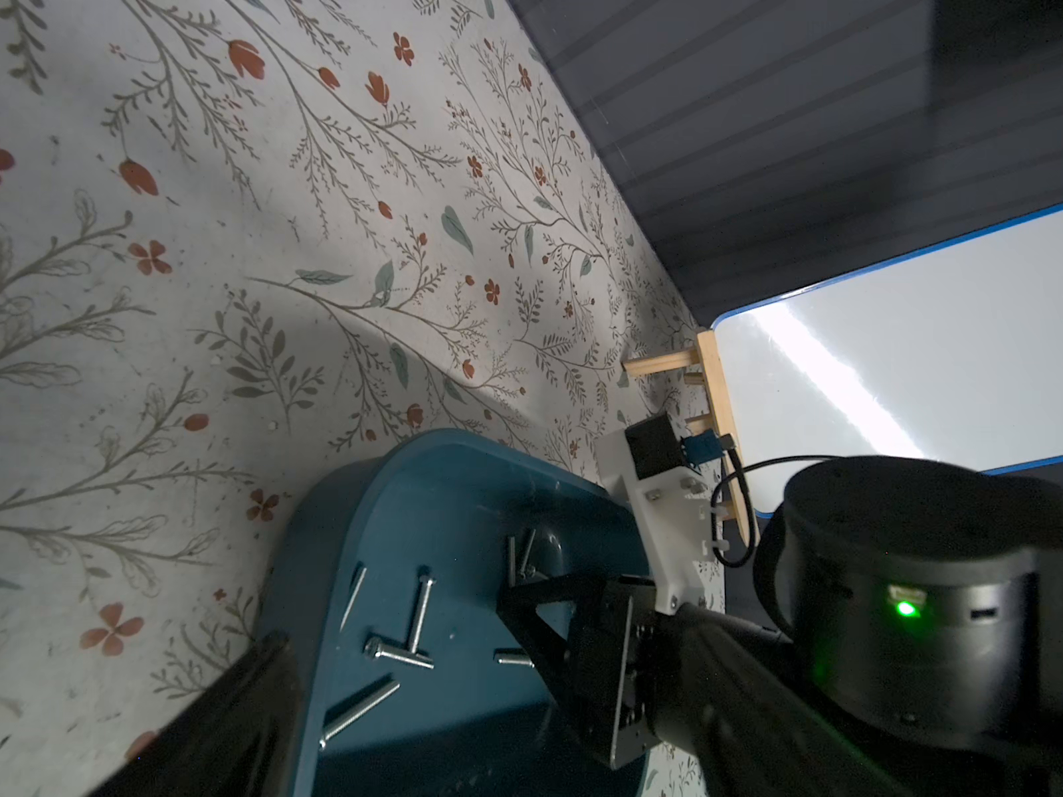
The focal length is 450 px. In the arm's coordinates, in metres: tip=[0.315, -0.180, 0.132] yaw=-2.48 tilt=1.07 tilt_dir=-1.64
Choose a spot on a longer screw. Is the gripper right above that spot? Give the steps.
Longer screw: at (427, 579)
Going straight down, the gripper lands at: (263, 598)
Offset right in the picture ≈ 0.084 m
Offset up in the picture ≈ -0.002 m
Picture right, in the arm's axes = (cos(yaw), sin(yaw)) = (cos(-2.48), sin(-2.48)) = (-0.789, -0.614)
Picture up, in the arm's axes = (-sin(yaw), cos(yaw)) = (0.614, -0.789)
Move = offset right × picture right + offset up × picture up = 0.084 × (-0.789, -0.614) + (-0.002) × (0.614, -0.789) = (-0.068, -0.050) m
Target = tip + move = (0.315, -0.180) + (-0.068, -0.050) = (0.247, -0.230) m
Distance to move = √((-0.068)² + (-0.050)²) = 0.084 m
Lined up (within 0.02 m)? 0.084 ≥ 0.02, so no
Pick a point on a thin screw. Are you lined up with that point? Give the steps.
Thin screw: at (378, 651)
Going straight down, the gripper lands at: (263, 598)
Offset right in the picture ≈ 0.056 m
Offset up in the picture ≈ -0.028 m
Picture right, in the arm's axes = (cos(yaw), sin(yaw)) = (cos(-2.48), sin(-2.48)) = (-0.789, -0.614)
Picture up, in the arm's axes = (-sin(yaw), cos(yaw)) = (0.614, -0.789)
Move = offset right × picture right + offset up × picture up = 0.056 × (-0.789, -0.614) + (-0.028) × (0.614, -0.789) = (-0.061, -0.012) m
Target = tip + move = (0.315, -0.180) + (-0.061, -0.012) = (0.254, -0.192) m
Distance to move = √((-0.061)² + (-0.012)²) = 0.062 m
Lined up (within 0.02 m)? 0.062 ≥ 0.02, so no
